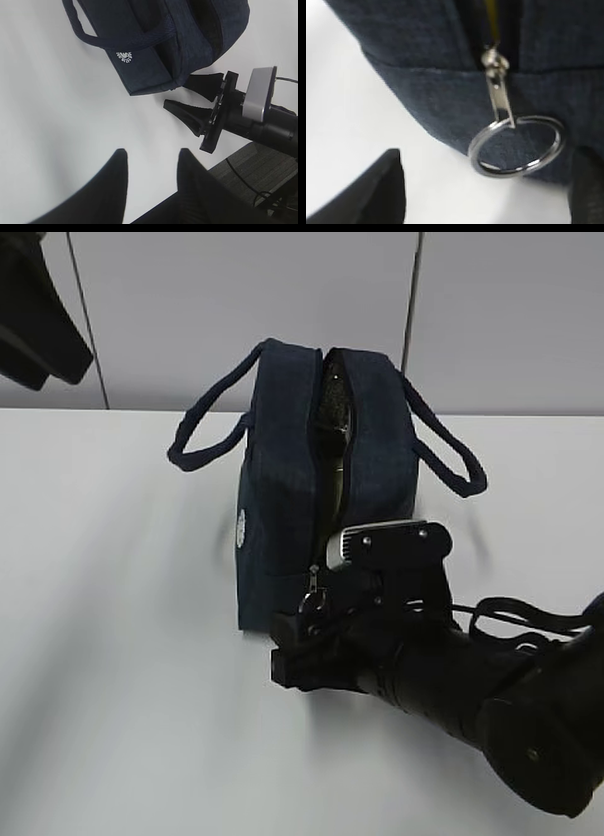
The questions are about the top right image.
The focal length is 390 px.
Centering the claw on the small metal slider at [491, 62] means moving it 2 mm right and 40 mm up.
